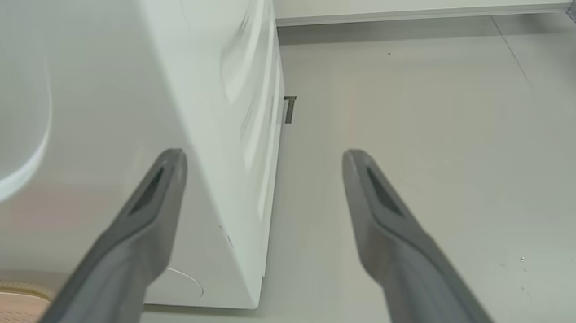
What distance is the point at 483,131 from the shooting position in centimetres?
73.6

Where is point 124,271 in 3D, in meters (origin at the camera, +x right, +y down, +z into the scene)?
(-0.030, 0.020, 0.071)

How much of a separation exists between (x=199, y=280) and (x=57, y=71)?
0.29 meters

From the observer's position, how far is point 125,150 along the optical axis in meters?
0.30

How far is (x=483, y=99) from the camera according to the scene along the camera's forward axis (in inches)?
31.19

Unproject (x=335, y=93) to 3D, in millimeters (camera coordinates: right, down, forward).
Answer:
(94, -145, 847)

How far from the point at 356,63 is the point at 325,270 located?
0.52 meters

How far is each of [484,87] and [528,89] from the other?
0.08 metres

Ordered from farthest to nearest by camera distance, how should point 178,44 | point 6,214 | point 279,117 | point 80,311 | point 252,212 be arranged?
point 279,117, point 252,212, point 6,214, point 178,44, point 80,311

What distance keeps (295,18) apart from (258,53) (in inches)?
14.78

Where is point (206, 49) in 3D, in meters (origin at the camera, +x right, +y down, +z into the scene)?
(-0.069, -0.095, 0.326)

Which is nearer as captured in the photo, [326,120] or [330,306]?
[330,306]

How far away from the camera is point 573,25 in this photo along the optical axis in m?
0.93

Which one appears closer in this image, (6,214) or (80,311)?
(80,311)

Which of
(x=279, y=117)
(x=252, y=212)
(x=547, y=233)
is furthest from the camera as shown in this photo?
(x=279, y=117)

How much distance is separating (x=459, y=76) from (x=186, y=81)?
71.6cm

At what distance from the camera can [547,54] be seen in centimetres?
86.9

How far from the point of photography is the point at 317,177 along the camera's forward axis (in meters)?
0.69

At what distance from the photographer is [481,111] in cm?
77.1

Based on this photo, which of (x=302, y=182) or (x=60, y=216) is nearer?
(x=60, y=216)

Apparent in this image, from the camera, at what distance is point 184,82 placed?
0.899 ft

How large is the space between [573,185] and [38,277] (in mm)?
770

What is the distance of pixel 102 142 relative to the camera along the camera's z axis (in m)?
0.29
